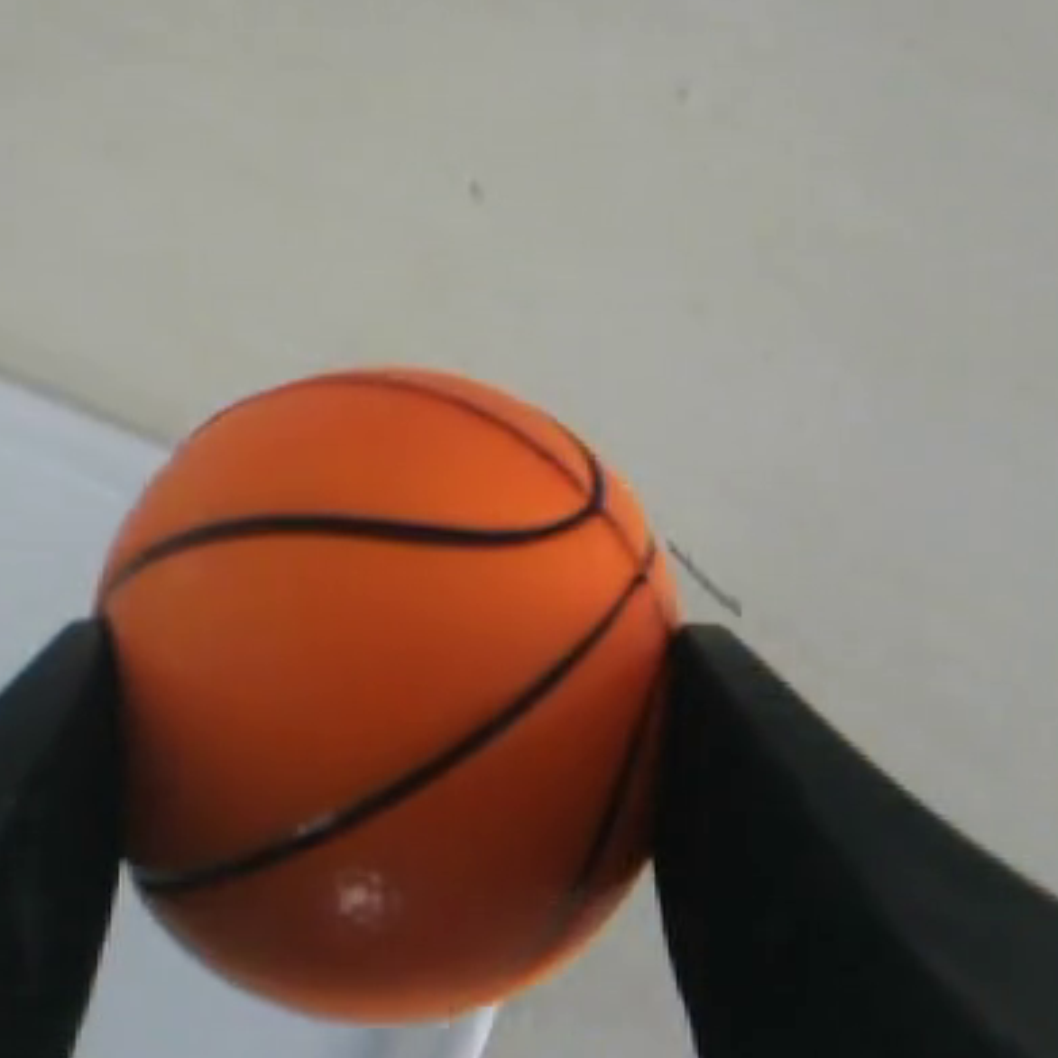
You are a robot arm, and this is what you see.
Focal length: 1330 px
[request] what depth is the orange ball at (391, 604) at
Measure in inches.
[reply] About 4.0 inches.
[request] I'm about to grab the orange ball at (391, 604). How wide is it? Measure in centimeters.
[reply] About 4.3 centimeters.
